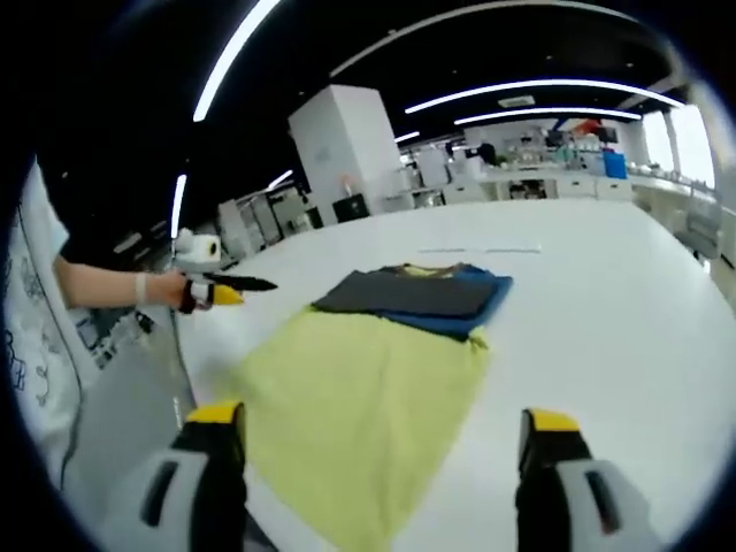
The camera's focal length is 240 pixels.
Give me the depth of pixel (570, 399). 14.3cm.
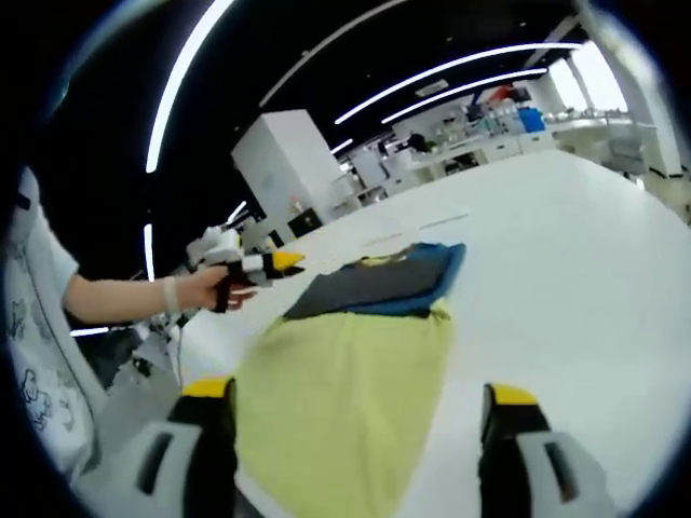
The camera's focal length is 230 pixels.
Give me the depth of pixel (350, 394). 20.9cm.
